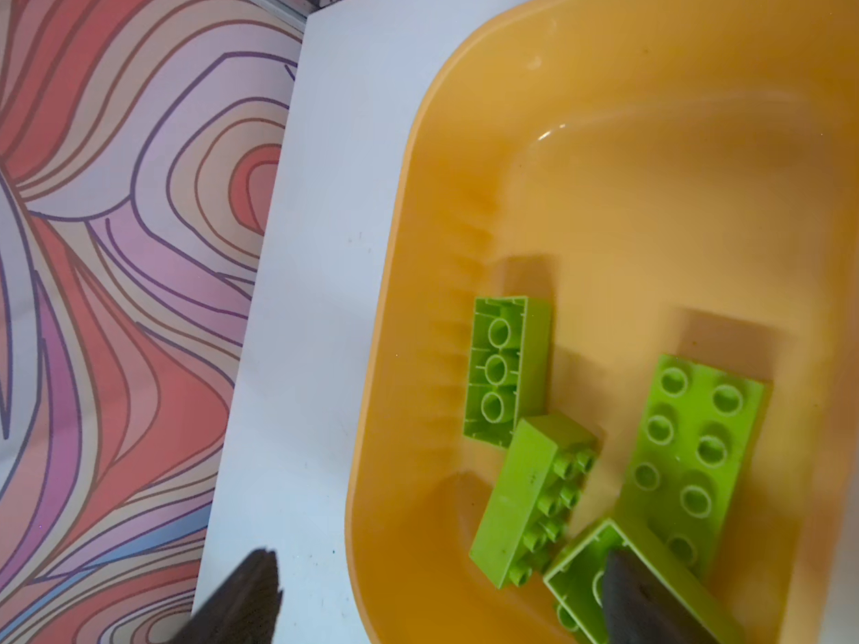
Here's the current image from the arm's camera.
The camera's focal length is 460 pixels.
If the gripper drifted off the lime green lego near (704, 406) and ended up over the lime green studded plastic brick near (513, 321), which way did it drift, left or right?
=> Left.
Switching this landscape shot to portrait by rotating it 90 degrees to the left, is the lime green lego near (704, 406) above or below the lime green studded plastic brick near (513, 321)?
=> Above.
